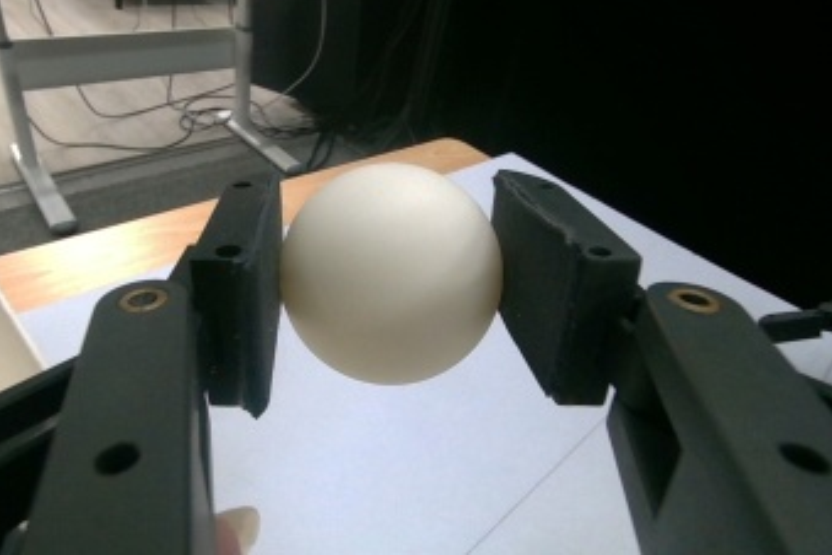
1. From the camera, how far is the white ball? Reply in plain English.
The camera is separated from the white ball by 10.1 cm.
2. How wide is the white ball from the gripper's point of view? Reply in plain English.
Side to side, the width of the white ball is about 4.4 cm.
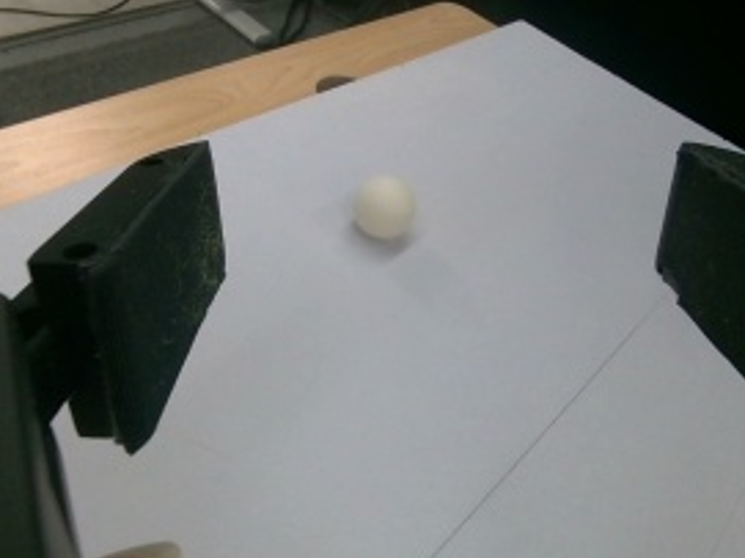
3. From the camera, how far is the white ball? Reply in plain English.
The camera is separated from the white ball by 36.5 cm.
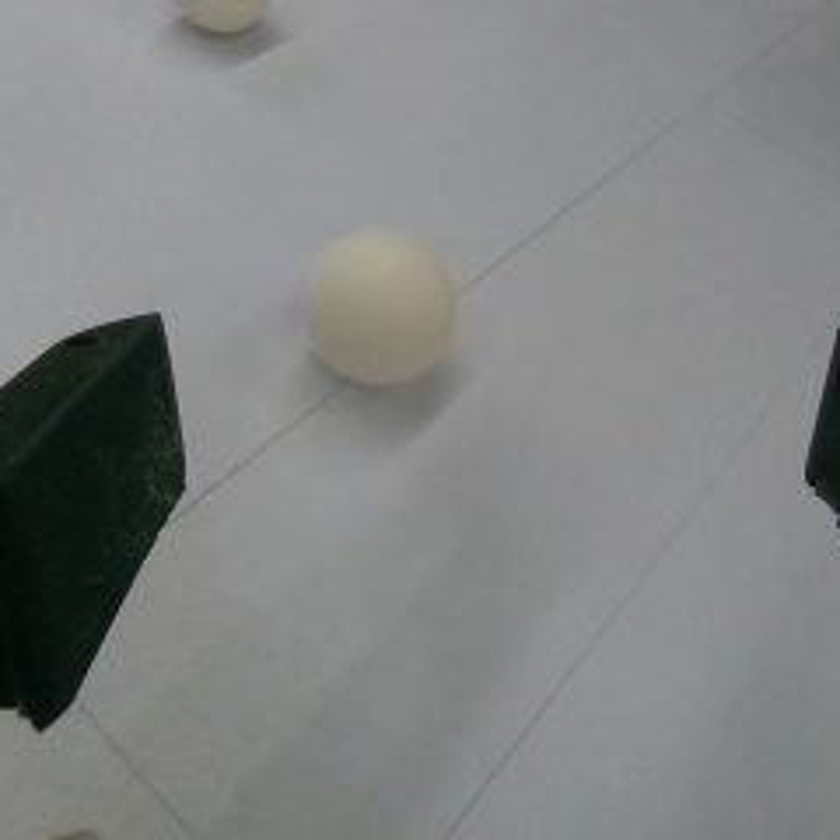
4. From the camera, how far is the white ball at (383,292)? Reply in plain English.
The camera is separated from the white ball at (383,292) by 18.1 cm.
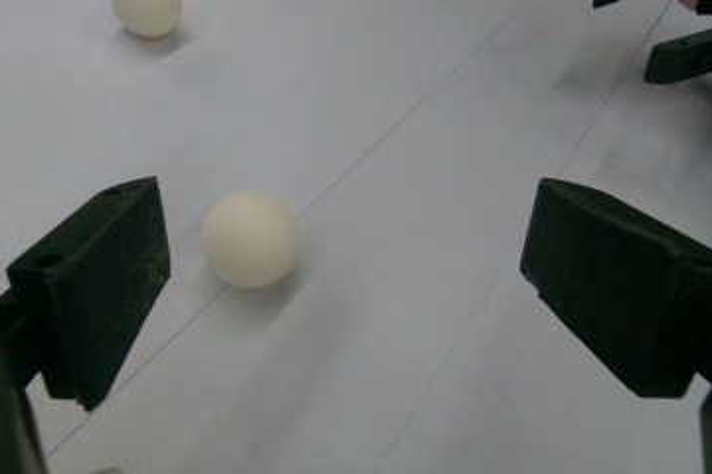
5. From the camera, how far is the white ball at (250,228)? Reply in plain English.
The camera is separated from the white ball at (250,228) by 16.0 cm.
